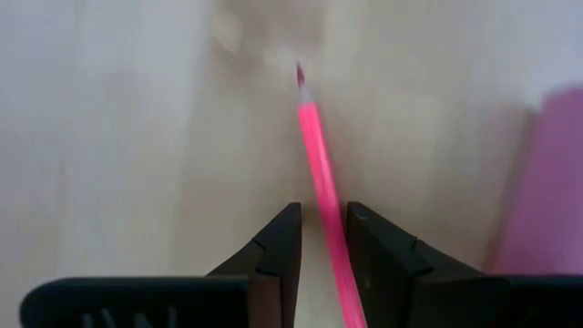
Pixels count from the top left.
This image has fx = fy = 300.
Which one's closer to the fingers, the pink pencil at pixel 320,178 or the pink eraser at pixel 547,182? The pink pencil is closer.
